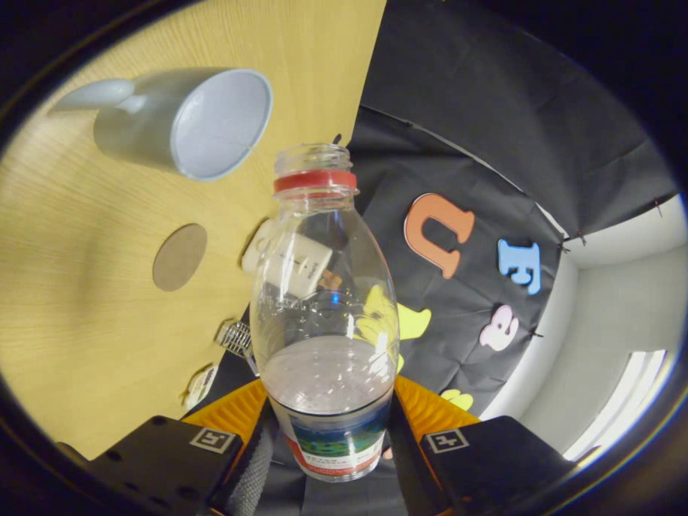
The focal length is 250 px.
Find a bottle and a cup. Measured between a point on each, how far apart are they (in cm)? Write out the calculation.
Bottle: pixel (322, 316), depth: about 8.7 cm
Cup: pixel (183, 117), depth: about 7.0 cm
Offset across the image: about 11.7 cm
Depth offset = 8.7 - 7.0 = 1.7 cm
Total distance = sqrt(offset across the image^2 + depth offset^2) = sqrt(11.7^2 + 1.7^2) = 11.8 cm
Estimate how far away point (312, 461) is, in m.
0.099
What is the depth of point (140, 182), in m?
0.171
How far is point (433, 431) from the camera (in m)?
0.075
